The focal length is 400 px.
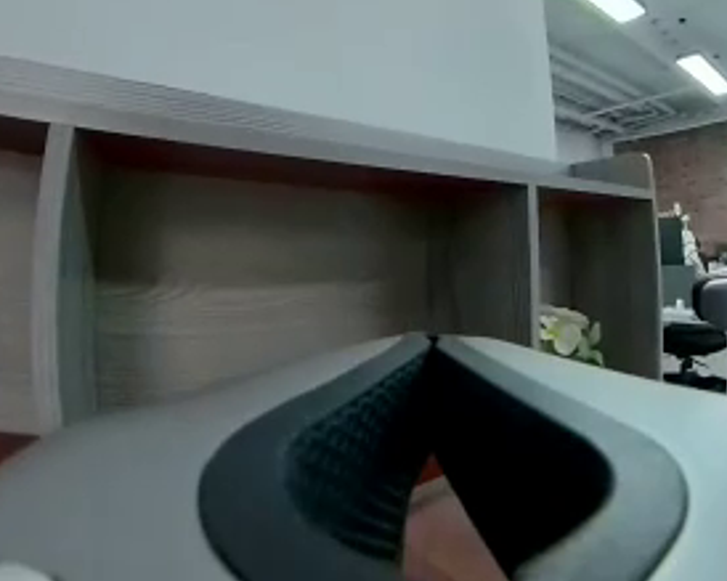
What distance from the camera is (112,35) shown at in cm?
25.1

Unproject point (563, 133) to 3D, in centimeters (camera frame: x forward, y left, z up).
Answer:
(390.1, -226.9, 166.9)

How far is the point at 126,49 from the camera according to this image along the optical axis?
0.848ft

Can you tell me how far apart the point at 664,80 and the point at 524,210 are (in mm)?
4456

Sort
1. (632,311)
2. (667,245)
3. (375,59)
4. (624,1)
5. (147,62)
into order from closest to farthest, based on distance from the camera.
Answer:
(147,62) → (375,59) → (632,311) → (624,1) → (667,245)

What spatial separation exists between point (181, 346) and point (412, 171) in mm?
220

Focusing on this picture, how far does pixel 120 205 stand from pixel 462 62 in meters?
0.394

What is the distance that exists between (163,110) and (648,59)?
4052 millimetres

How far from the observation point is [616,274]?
0.471 m

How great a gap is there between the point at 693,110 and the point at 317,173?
528.5 cm

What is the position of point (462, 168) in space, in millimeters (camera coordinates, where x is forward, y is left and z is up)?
(254, -66, 80)

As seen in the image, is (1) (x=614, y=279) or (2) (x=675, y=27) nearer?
(1) (x=614, y=279)

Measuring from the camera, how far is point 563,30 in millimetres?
2409

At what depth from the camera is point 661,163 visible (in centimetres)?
388.3

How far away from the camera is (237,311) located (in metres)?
0.331

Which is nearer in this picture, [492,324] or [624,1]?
[492,324]

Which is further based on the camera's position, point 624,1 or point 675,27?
point 675,27

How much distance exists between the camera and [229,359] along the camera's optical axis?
1.093 feet

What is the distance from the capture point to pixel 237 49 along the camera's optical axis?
0.976ft

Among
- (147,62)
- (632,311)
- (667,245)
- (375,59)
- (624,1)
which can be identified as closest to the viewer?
(147,62)

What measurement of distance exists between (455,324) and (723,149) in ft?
16.911

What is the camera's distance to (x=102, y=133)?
161 millimetres

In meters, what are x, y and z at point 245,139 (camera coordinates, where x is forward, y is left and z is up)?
(0.187, 0.060, 0.071)
